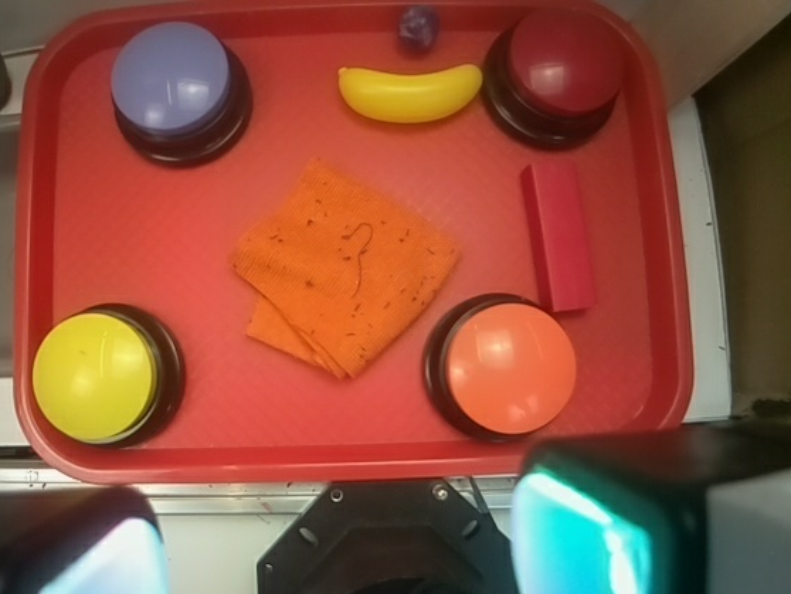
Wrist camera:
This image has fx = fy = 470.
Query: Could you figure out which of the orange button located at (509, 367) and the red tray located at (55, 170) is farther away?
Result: red tray
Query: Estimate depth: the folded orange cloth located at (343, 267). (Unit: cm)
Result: 29.1
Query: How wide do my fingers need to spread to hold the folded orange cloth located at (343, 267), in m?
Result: 0.118
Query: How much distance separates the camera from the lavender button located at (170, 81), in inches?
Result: 11.0
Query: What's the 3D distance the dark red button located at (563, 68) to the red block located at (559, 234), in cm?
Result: 9.9
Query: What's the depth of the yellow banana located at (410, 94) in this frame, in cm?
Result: 28.7
